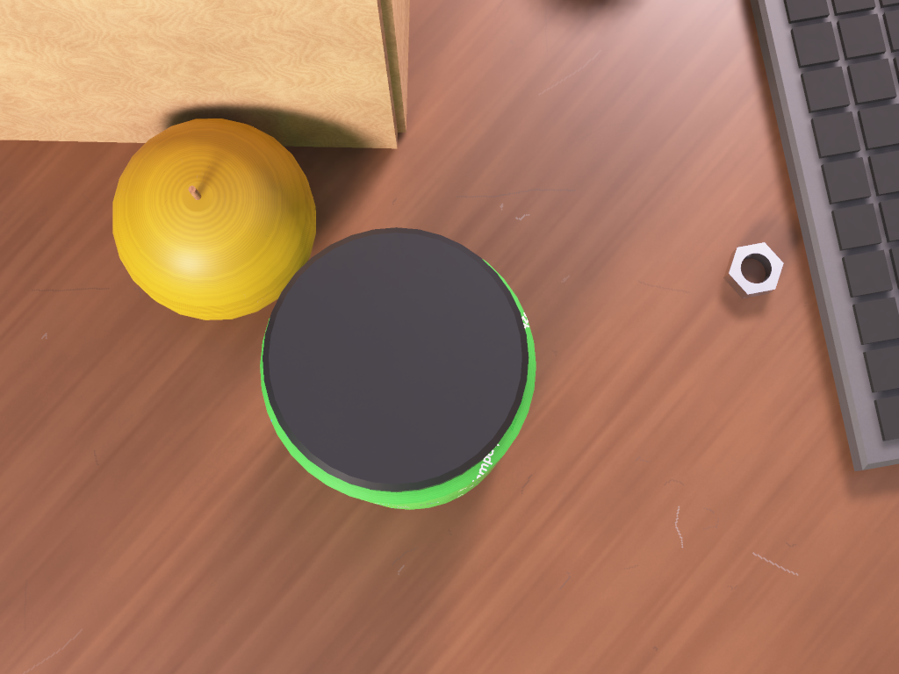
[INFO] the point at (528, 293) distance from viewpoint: 20.5 inches
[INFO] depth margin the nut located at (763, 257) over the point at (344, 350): 5.9 inches
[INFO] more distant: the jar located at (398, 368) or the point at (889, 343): the point at (889, 343)
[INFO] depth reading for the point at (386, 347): 14.4 inches
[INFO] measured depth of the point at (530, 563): 19.9 inches
